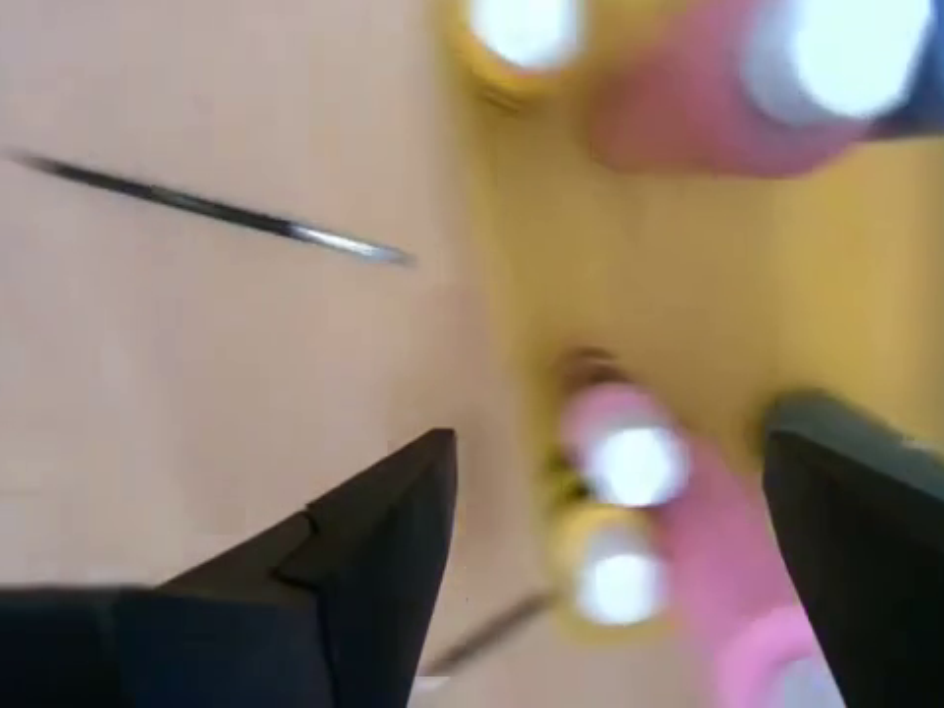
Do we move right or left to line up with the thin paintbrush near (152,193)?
Left, no doubt.

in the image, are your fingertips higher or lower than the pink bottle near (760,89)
In the image, the fingertips appear lower than the pink bottle near (760,89).

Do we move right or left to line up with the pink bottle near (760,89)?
Right, no doubt.

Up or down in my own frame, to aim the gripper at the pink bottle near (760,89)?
Move up.

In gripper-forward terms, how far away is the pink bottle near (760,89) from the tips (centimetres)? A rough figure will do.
The pink bottle near (760,89): 4 centimetres.

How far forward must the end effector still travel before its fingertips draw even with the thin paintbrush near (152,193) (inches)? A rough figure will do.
That'd be 6 inches.

